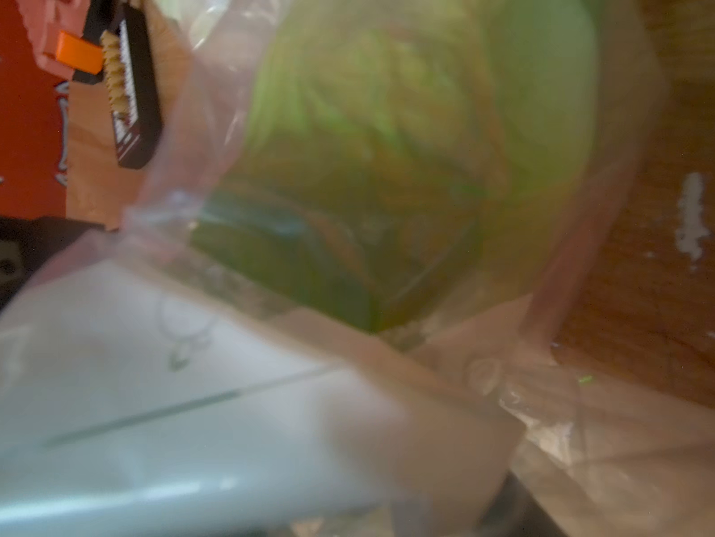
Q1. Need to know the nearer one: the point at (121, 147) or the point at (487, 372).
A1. point at (487, 372)

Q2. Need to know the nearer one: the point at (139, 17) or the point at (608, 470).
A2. point at (608, 470)

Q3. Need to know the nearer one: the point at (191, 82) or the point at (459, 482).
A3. point at (459, 482)

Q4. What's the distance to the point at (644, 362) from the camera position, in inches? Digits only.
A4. 4.4

